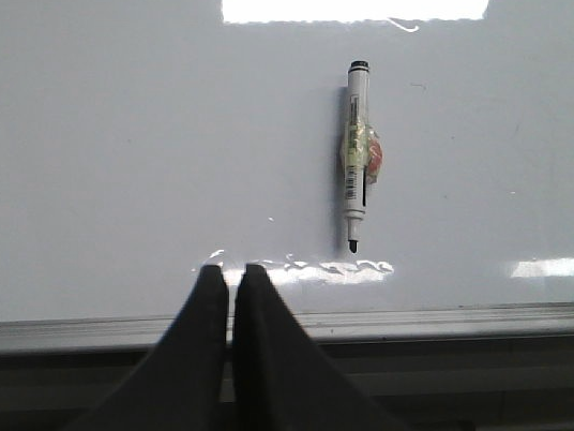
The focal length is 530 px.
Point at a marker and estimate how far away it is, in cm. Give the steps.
Location: (355, 146)
Edges: (353, 252), (356, 61)
Apparent span = √((356 - 353)² + (252 - 61)²) = 191 px
True span ≈ 13.6 cm
Distance = focal length · true span / apparent span = 530 · 13.6 / 191 = 37.7 cm
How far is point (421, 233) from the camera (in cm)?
37.0
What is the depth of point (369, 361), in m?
0.35
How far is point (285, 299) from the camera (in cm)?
34.9
